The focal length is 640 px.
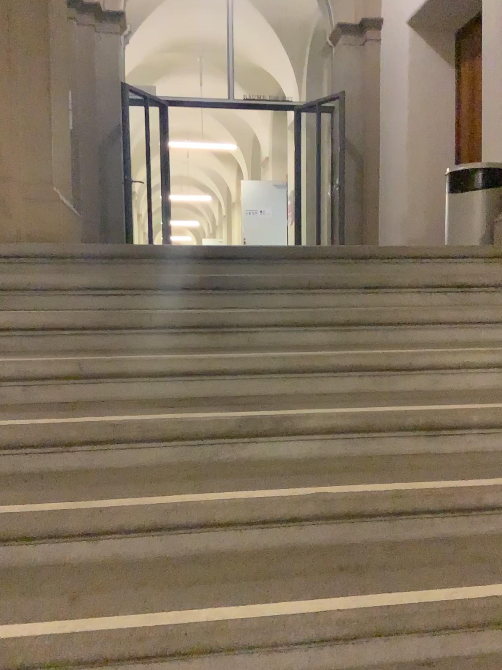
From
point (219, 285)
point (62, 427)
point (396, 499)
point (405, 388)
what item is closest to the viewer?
point (396, 499)

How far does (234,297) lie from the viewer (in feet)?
9.39

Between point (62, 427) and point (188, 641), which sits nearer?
point (188, 641)

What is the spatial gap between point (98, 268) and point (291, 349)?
1.01 m

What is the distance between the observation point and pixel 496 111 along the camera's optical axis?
4.24 metres

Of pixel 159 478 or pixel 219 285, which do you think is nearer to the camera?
pixel 159 478

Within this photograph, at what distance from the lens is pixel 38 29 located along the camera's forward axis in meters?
3.29

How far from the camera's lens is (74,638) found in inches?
53.3

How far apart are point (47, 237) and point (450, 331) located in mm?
2004

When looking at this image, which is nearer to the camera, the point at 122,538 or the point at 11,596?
the point at 11,596

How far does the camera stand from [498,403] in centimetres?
218

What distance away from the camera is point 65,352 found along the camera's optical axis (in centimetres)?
243

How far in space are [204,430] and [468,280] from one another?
1670 mm

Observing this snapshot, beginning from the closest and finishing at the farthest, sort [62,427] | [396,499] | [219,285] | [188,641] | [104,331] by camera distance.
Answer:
[188,641] < [396,499] < [62,427] < [104,331] < [219,285]

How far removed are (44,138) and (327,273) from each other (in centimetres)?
163

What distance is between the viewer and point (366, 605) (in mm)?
1418

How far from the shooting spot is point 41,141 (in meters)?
3.30

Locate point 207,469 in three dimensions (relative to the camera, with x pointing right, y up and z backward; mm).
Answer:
(-129, -397, -1893)

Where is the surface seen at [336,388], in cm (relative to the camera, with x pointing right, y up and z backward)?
(31, -19, -229)

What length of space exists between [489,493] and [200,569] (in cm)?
85

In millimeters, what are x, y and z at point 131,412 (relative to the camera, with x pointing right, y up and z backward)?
(-394, -256, -2127)

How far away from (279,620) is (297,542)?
33cm

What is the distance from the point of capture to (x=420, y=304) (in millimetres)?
2895
